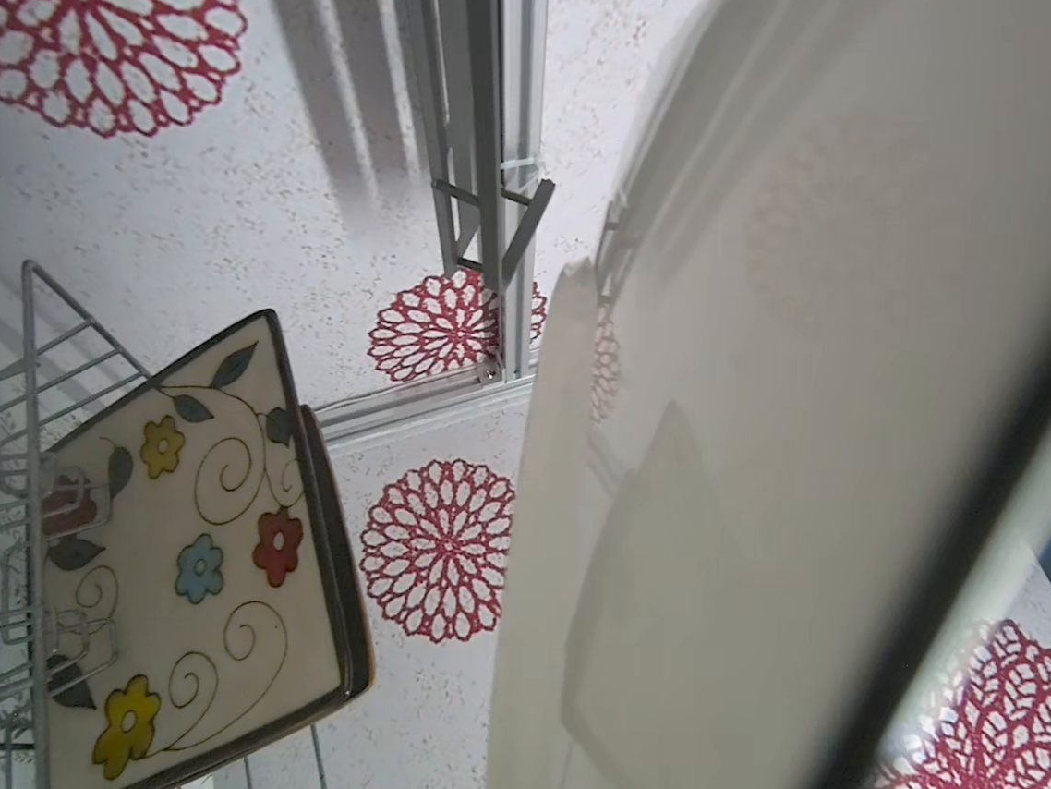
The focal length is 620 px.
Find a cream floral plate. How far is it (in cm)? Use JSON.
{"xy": [209, 643], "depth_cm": 32.8}
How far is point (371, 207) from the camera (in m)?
0.524
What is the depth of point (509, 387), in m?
0.785
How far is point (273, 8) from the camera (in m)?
0.376
